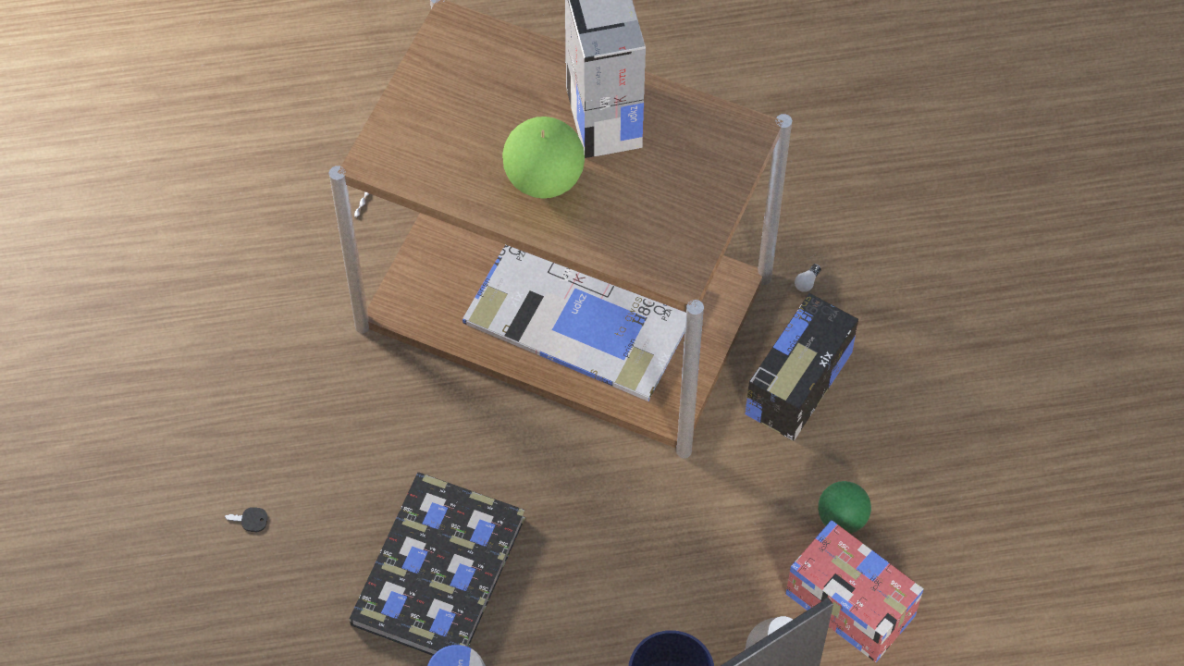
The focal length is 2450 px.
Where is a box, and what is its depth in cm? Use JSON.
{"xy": [855, 590], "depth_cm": 252.5}
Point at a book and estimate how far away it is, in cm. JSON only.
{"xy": [577, 321], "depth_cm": 273.3}
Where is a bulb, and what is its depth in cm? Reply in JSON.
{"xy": [807, 278], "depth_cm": 276.7}
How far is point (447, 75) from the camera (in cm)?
253.8
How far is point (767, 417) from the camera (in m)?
2.682
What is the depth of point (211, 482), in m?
2.666
